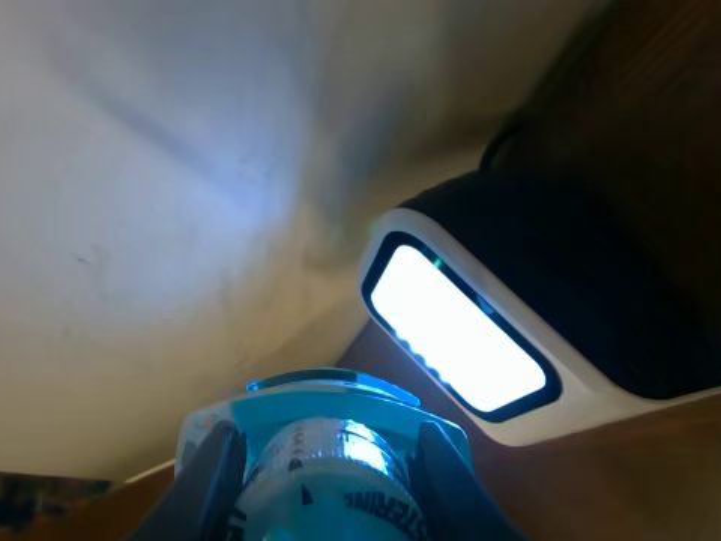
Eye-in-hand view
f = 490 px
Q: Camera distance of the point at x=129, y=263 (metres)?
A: about 0.205 m
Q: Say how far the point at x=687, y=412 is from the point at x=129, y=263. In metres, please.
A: about 0.238 m
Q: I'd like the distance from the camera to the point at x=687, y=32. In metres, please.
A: about 0.157 m
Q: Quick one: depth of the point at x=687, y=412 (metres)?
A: about 0.203 m
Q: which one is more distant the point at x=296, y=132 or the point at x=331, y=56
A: the point at x=296, y=132
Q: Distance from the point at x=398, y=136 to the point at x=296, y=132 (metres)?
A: about 0.053 m
